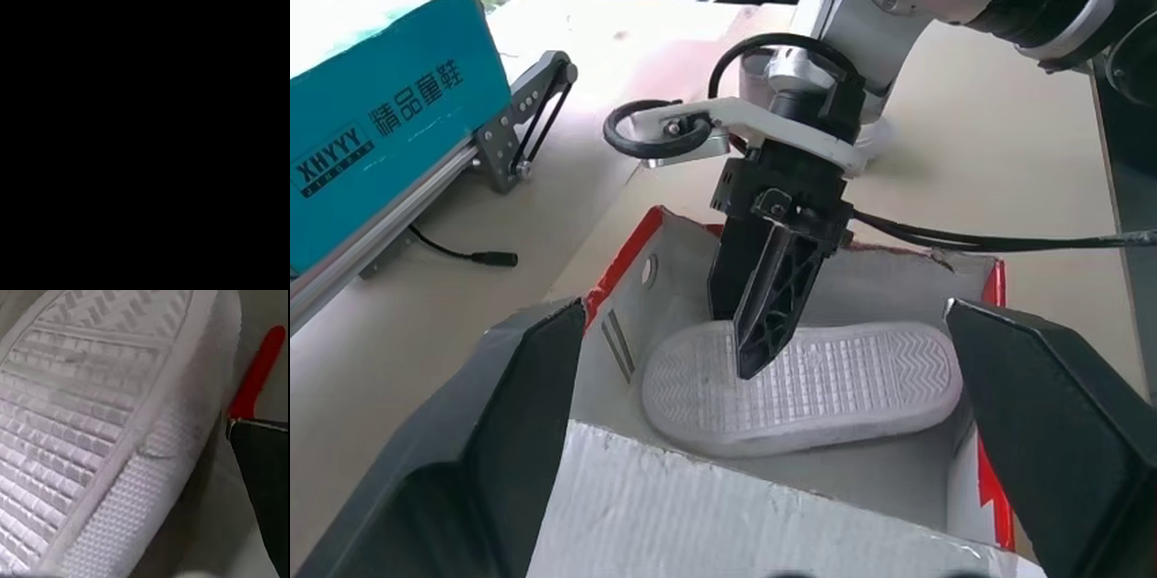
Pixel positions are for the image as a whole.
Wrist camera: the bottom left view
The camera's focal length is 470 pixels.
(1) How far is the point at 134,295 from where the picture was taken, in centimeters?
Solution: 11.4 cm
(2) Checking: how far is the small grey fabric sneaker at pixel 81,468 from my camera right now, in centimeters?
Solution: 9.8 cm
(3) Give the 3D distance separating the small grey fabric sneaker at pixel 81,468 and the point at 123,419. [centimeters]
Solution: 1.4 cm
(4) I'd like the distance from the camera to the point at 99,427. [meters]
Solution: 0.099 m
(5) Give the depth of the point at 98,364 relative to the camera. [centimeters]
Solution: 10.7 cm
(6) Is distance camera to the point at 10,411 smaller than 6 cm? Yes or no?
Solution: No
